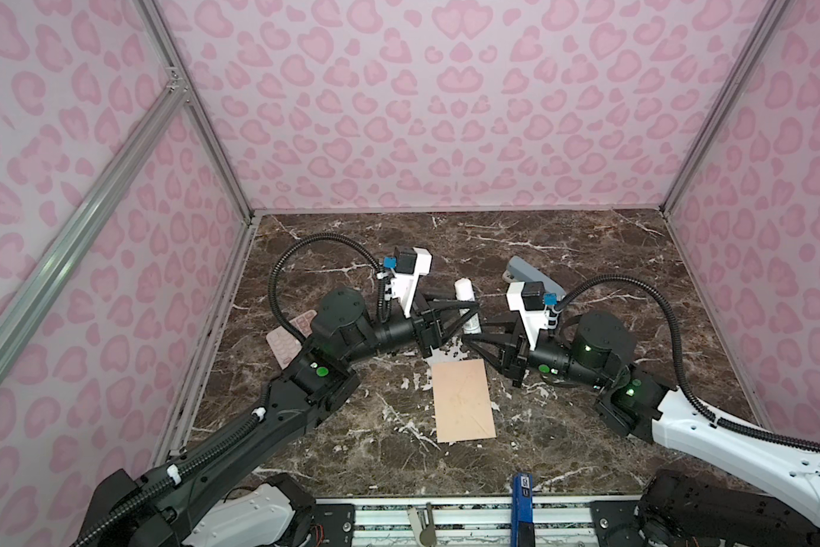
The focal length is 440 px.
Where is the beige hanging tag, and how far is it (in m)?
(424, 530), 0.726 m
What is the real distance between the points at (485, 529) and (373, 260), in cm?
52.2
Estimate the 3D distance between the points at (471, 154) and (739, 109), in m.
0.607
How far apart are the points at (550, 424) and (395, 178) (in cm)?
70.5
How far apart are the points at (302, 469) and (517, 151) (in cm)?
85.4
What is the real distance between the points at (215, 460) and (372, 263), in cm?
28.0
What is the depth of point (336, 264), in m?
1.124
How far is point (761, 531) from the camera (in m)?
0.521
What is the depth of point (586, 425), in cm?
86.2
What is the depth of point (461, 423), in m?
0.865
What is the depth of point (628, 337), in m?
0.548
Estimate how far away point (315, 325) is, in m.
0.534
